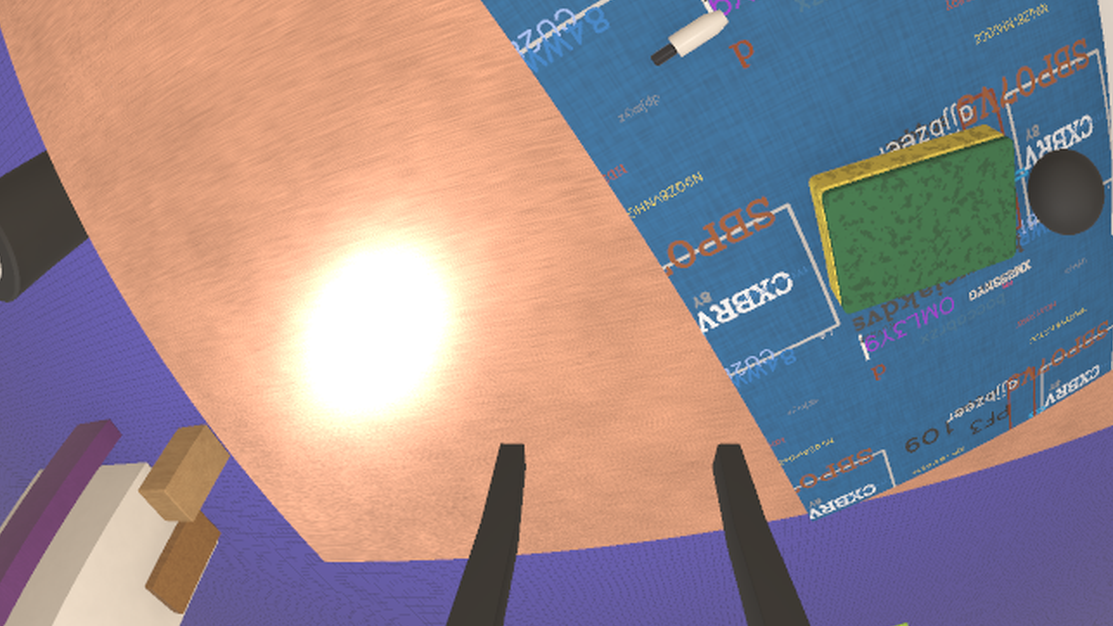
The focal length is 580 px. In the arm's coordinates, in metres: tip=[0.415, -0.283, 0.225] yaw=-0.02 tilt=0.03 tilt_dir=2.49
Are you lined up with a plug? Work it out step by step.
Plug: pixel (691, 37)
Going straight down, the gripper lands at: (614, 213)
Error right in the picture: about 0.028 m
Error up in the picture: about 0.086 m
Picture right, in the arm's axes = (cos(yaw), sin(yaw)) = (cos(-0.02), sin(-0.02)) = (1.000, -0.020)
Picture up, in the arm's axes = (-sin(yaw), cos(yaw)) = (0.020, 1.000)
Move = error right * picture right + error up * picture up = 0.028 * (1.000, -0.020) + 0.086 * (0.020, 1.000) = (0.030, 0.085) m
Target = tip + move = (0.415, -0.283) + (0.030, 0.085) = (0.445, -0.198) m
Length of the move = sqrt(0.030^2 + 0.085^2) = 0.090 m
Lined up (within 0.02 m)? 0.090 >= 0.02, so no
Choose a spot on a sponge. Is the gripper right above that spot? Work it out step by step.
Sponge: pixel (916, 217)
Going straight down, the gripper lands at: (614, 213)
Error right in the picture: about 0.140 m
Error up in the picture: about 0.020 m
Picture right, in the arm's axes = (cos(yaw), sin(yaw)) = (cos(-0.02), sin(-0.02)) = (1.000, -0.020)
Picture up, in the arm's axes = (-sin(yaw), cos(yaw)) = (0.020, 1.000)
Move = error right * picture right + error up * picture up = 0.140 * (1.000, -0.020) + 0.020 * (0.020, 1.000) = (0.140, 0.017) m
Target = tip + move = (0.415, -0.283) + (0.140, 0.017) = (0.555, -0.266) m
Length of the move = sqrt(0.140^2 + 0.017^2) = 0.141 m
Lined up (within 0.02 m)? 0.141 >= 0.02, so no
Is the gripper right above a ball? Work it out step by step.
Ball: pixel (1065, 192)
Going straight down, the gripper lands at: (614, 213)
Error right in the picture: about 0.219 m
Error up in the picture: about 0.048 m
Picture right, in the arm's axes = (cos(yaw), sin(yaw)) = (cos(-0.02), sin(-0.02)) = (1.000, -0.020)
Picture up, in the arm's axes = (-sin(yaw), cos(yaw)) = (0.020, 1.000)
Move = error right * picture right + error up * picture up = 0.219 * (1.000, -0.020) + 0.048 * (0.020, 1.000) = (0.220, 0.044) m
Target = tip + move = (0.415, -0.283) + (0.220, 0.044) = (0.635, -0.239) m
Length of the move = sqrt(0.220^2 + 0.044^2) = 0.224 m
Lined up (within 0.02 m)? 0.224 >= 0.02, so no
